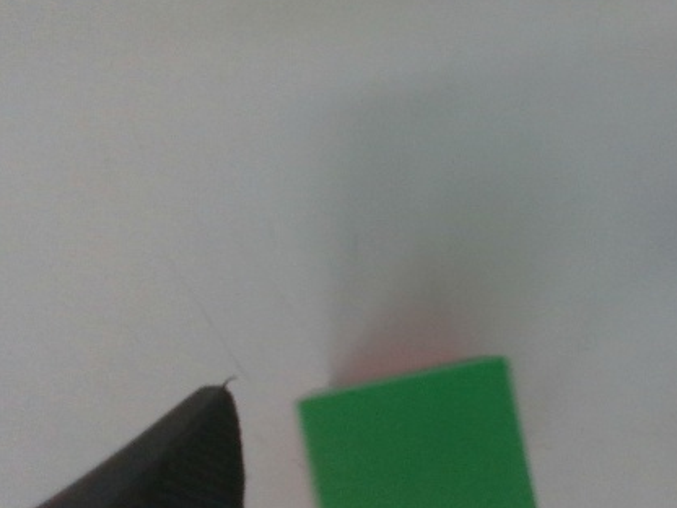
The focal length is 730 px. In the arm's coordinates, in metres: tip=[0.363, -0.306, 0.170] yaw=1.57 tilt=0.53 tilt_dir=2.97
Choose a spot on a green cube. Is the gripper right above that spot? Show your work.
Green cube: pixel (414, 433)
Spot straight below the gripper: (439, 401)
Error right in the picture ≈ -0.007 m
Error up in the picture ≈ -0.008 m
Picture right, in the arm's axes = (cos(yaw), sin(yaw)) = (cos(1.57), sin(1.57)) = (0.001, 1.000)
Picture up, in the arm's axes = (-sin(yaw), cos(yaw)) = (-1.000, 0.001)
Move = error right * picture right + error up * picture up = -0.007 * (0.001, 1.000) + (-0.008) * (-1.000, 0.001) = (0.008, -0.007) m
New position = tip + move = (0.363, -0.306) + (0.008, -0.007) = (0.371, -0.313) m
Length of the move = sqrt(0.008^2 + (-0.007)^2) = 0.011 m
Lined up (within 0.02 m)? 0.011 < 0.02, so yes
